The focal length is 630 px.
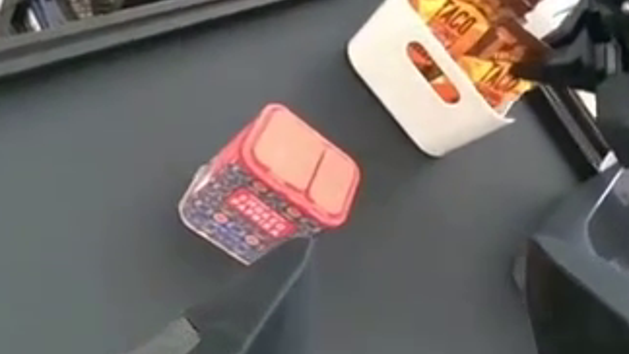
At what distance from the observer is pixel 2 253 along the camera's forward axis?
312 millimetres

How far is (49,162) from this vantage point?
343mm

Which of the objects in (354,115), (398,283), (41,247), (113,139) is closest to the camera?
(41,247)

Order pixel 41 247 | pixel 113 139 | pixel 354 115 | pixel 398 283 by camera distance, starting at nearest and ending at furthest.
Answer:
pixel 41 247 < pixel 113 139 < pixel 398 283 < pixel 354 115

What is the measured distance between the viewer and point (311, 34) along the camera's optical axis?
1.681 ft

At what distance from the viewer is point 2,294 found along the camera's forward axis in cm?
30.4

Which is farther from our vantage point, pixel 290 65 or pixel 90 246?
pixel 290 65

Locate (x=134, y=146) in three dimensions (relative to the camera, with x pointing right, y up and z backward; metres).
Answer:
(-0.105, 0.018, -0.376)

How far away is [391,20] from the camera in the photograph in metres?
0.474

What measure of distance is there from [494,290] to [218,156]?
265 millimetres

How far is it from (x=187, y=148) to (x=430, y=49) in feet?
0.637

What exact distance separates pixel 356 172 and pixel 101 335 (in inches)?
6.10

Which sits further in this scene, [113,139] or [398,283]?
[398,283]

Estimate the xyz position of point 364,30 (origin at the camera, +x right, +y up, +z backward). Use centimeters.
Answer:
(4.0, 11.8, -50.2)

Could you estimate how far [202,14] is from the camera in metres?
0.435

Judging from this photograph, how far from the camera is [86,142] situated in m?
0.361

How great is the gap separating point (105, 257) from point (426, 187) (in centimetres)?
26.7

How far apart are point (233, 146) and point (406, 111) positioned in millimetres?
205

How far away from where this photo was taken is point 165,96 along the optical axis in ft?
1.324

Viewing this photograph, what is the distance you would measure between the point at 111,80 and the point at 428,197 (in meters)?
0.258

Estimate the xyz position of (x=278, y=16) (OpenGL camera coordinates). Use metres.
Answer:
(-0.028, 0.127, -0.498)

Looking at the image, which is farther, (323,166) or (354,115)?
(354,115)

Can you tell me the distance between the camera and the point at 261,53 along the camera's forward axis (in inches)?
18.42
